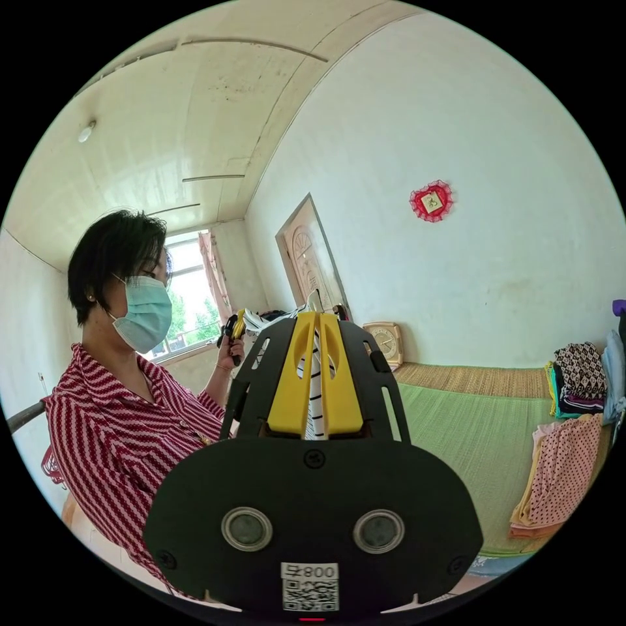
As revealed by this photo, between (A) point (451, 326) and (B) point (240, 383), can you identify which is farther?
(A) point (451, 326)

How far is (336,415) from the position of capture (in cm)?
6.3

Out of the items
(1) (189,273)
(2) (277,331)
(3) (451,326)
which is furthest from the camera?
(1) (189,273)

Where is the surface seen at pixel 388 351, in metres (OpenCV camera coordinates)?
(0.536, 0.240, 1.262)

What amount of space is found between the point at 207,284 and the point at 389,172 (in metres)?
3.151

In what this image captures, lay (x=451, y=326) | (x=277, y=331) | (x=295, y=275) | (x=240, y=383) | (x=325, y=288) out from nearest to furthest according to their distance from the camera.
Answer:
(x=240, y=383) < (x=277, y=331) < (x=451, y=326) < (x=325, y=288) < (x=295, y=275)

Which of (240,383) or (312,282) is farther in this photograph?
(312,282)

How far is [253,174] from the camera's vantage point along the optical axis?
1.897 meters

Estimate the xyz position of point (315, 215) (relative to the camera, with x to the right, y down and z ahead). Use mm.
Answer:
(3, -944, 1519)

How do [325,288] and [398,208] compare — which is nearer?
[398,208]

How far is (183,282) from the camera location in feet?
8.921

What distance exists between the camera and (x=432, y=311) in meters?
0.965

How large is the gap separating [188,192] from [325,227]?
1.973 m

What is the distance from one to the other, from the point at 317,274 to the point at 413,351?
1.159 meters

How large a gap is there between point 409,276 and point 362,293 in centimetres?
43.6

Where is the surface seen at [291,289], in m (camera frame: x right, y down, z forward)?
(-0.314, -0.380, 2.309)

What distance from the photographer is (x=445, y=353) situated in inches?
37.68

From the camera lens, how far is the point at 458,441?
1.510ft

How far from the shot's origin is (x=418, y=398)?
81.4 centimetres

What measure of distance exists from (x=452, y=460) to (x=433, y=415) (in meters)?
0.264

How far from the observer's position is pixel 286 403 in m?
0.066

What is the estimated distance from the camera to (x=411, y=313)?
43.09 inches

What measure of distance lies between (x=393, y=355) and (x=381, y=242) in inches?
30.93
